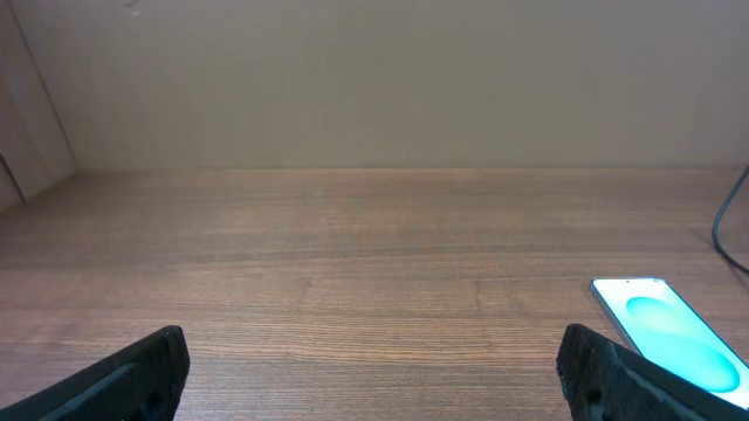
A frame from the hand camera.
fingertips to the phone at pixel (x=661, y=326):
33.2 centimeters
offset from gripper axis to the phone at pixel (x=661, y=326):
24.1 centimeters right and 15.3 centimeters down
